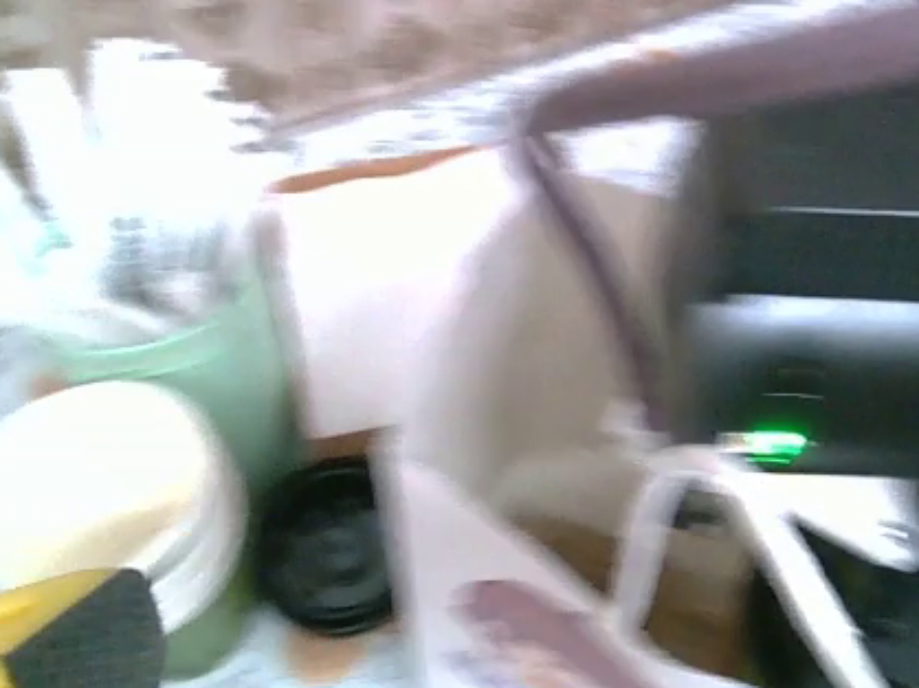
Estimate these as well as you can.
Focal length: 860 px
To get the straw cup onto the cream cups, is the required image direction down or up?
down
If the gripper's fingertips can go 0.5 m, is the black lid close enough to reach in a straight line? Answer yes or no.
Yes
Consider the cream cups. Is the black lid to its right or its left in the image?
right
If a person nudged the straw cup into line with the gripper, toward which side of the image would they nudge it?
right
